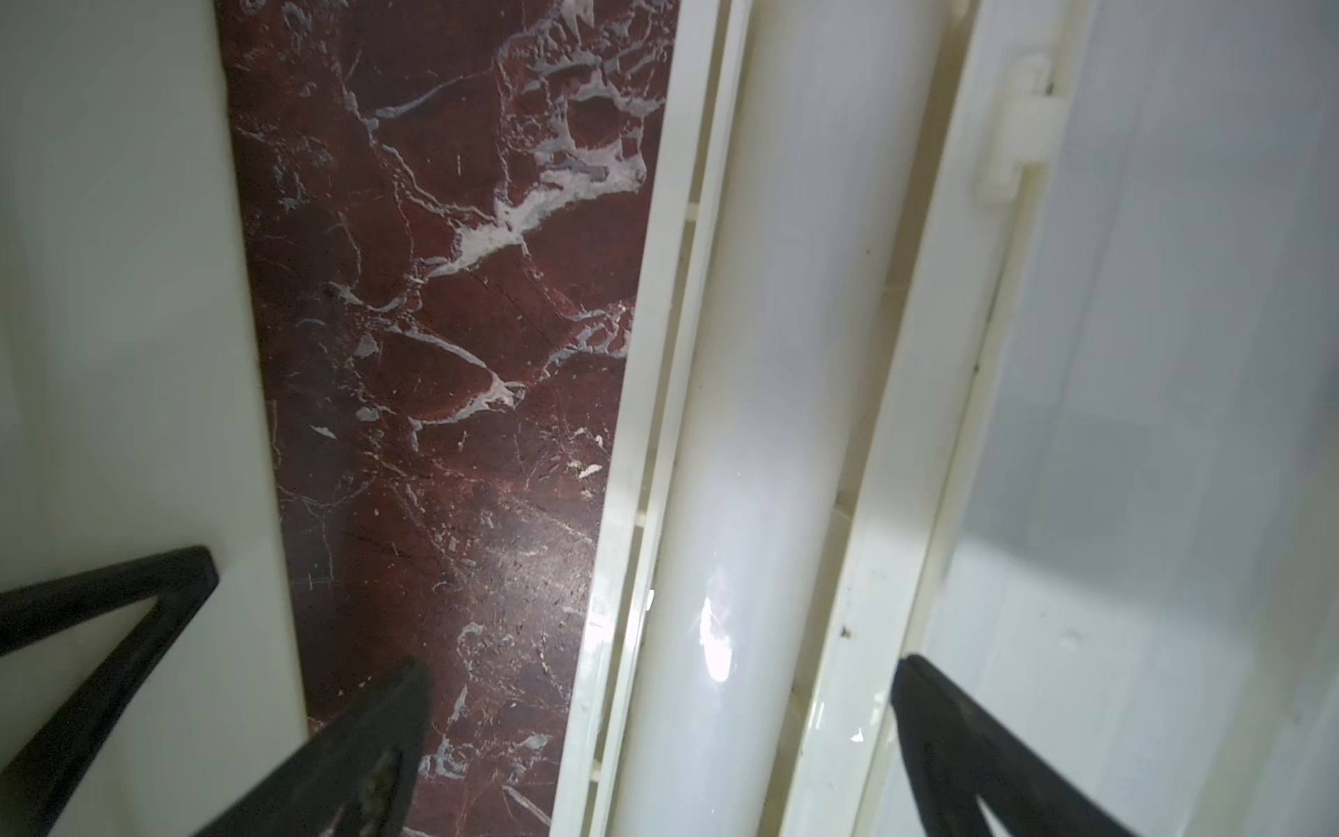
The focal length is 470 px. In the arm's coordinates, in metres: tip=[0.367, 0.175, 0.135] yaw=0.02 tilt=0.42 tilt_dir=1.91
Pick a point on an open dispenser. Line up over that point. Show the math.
Open dispenser: pixel (935, 377)
Going straight down, the gripper lands at: (683, 579)
Error right in the image ≈ 0.067 m
Error up in the image ≈ 0.057 m
Image right, in the arm's axes = (cos(yaw), sin(yaw)) = (cos(0.02), sin(0.02)) = (1.000, 0.020)
Image up, in the arm's axes = (-sin(yaw), cos(yaw)) = (-0.020, 1.000)
Move = error right × image right + error up × image up = 0.067 × (1.000, 0.020) + 0.057 × (-0.020, 1.000) = (0.066, 0.058) m
Target = tip + move = (0.367, 0.175) + (0.066, 0.058) = (0.433, 0.233) m
Length of the move = √(0.066² + 0.058²) = 0.088 m
Lined up before moving (within 0.02 m)? 0.088 ≥ 0.02, so no
